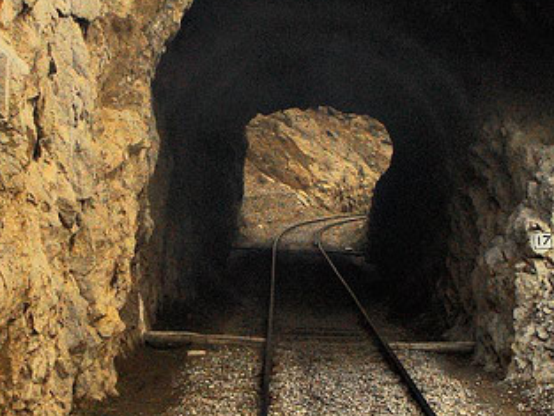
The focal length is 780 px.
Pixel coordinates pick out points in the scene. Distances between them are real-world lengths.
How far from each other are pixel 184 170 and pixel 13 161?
41.8 ft

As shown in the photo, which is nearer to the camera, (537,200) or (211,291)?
(537,200)

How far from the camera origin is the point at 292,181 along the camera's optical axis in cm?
5155

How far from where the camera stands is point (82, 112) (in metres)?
10.4

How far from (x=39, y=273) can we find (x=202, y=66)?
10.9 m

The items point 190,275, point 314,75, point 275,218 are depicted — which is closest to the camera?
point 190,275

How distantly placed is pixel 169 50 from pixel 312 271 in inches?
466

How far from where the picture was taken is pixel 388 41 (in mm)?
19453

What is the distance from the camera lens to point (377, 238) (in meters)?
29.8

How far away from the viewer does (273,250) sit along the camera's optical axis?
1225 inches

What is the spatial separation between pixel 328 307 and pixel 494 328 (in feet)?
20.9

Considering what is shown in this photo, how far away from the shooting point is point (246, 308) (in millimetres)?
19826

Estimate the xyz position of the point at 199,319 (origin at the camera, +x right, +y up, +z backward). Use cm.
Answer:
(-172, -250, -1787)

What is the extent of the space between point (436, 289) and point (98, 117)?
34.7 ft

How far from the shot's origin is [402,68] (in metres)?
20.6

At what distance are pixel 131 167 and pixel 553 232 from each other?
25.4 ft

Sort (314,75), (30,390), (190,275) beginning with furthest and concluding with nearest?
(314,75)
(190,275)
(30,390)

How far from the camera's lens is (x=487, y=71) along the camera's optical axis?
17.3 m

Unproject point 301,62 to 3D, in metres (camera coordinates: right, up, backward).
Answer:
(0.75, 4.30, -22.93)

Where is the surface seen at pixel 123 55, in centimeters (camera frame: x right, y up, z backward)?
(-235, 235, -1226)

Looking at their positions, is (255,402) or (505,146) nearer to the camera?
(255,402)

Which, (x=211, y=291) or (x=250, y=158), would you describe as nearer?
(x=211, y=291)

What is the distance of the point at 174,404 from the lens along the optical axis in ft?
37.2
